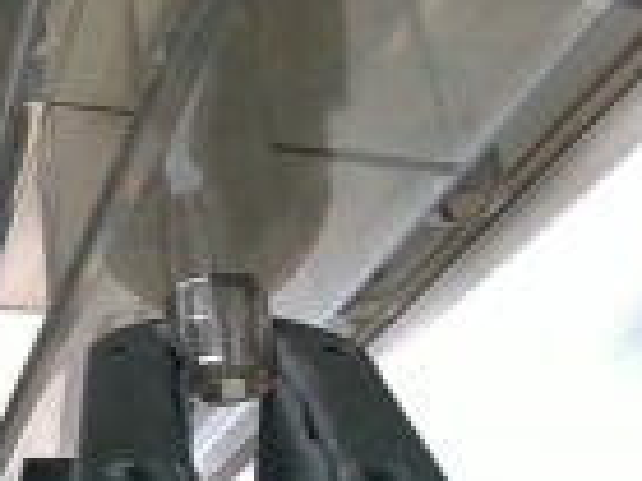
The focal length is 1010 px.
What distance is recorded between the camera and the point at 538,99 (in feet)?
0.39

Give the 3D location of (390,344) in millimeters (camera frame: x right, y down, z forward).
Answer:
(11, 18, 173)

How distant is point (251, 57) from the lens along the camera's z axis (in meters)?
0.09

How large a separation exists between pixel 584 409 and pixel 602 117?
3.6 centimetres

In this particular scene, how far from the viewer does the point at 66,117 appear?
9.7 cm

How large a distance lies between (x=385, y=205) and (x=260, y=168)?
24mm

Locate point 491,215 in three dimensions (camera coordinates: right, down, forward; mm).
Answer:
(23, -3, 148)

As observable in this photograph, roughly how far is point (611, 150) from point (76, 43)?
7.1 cm

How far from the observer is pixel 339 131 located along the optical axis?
106 mm

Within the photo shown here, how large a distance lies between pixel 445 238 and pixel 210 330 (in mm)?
67

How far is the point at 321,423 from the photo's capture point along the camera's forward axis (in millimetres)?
85

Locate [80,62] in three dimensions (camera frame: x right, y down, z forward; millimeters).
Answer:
(-22, -16, 91)

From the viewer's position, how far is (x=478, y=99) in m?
0.11

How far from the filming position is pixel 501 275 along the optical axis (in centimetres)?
14.9

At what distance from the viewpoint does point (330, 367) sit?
0.10m

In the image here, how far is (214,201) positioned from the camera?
11.6cm
